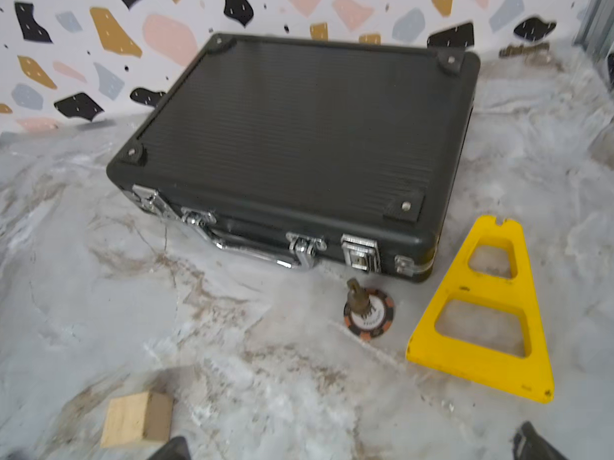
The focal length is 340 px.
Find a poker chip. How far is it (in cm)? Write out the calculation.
Position in the image: (368, 325)
Endpoints: (349, 329), (391, 299)
Size in the image = sqrt((391 - 349)**2 + (329 - 299)**2) = 52 px
Actual size ~ 4.0 cm
Distance = focal length * actual size / size in the image = 340 * 4.0 / 52 = 26.2 cm
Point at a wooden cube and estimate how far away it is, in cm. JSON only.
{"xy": [139, 415], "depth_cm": 22.6}
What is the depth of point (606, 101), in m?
0.337
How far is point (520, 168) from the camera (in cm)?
31.4
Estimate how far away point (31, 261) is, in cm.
34.2
